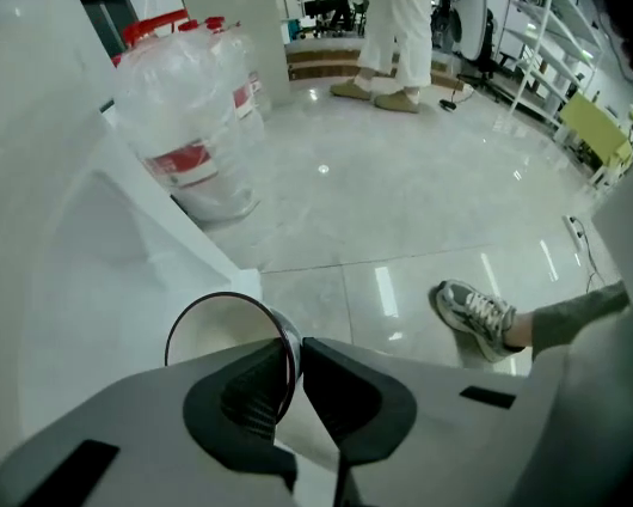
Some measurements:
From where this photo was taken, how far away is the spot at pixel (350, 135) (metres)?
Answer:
0.719 m
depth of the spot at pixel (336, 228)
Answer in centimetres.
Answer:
48.8 cm
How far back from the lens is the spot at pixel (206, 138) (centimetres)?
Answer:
30.5 cm
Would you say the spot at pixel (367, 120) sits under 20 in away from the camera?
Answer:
no
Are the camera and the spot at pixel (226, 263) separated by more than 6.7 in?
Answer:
yes
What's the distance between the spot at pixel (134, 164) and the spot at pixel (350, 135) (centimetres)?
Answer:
81.7 cm
